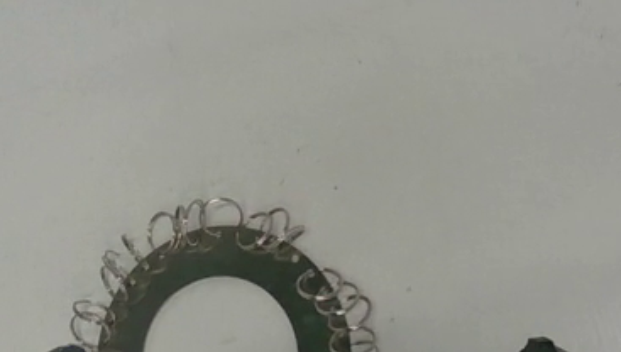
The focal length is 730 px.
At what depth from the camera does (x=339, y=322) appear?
1.171 feet

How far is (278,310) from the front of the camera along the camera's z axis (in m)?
0.367

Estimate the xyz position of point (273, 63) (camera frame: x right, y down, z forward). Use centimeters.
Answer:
(-2.0, -6.0, 40.8)

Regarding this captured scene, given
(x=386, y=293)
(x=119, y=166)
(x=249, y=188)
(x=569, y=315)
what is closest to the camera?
(x=569, y=315)

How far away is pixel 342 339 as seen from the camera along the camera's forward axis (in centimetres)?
35.4

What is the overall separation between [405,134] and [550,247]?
9.1cm

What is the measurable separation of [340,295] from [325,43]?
13.6 cm

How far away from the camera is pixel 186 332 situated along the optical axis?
0.377 metres

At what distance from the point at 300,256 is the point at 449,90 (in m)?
0.112

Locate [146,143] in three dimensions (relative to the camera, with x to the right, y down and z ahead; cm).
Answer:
(-9.2, -1.8, 41.6)

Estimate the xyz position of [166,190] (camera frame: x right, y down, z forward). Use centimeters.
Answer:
(-7.9, 0.9, 40.4)

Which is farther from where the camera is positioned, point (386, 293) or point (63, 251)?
point (63, 251)

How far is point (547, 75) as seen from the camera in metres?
0.365

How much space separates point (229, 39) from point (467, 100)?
138 mm

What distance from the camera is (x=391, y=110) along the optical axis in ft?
1.251

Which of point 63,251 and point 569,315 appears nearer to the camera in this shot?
point 569,315

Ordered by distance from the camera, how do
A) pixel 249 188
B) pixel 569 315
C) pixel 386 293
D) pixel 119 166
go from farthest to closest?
pixel 119 166 > pixel 249 188 > pixel 386 293 > pixel 569 315

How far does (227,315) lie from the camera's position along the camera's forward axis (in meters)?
0.374

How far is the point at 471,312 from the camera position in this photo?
0.342 meters

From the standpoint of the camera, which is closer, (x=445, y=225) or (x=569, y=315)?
(x=569, y=315)

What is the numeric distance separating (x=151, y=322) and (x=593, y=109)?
0.247 m

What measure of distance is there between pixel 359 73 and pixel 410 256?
10.2 centimetres

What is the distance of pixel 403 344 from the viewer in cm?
34.6
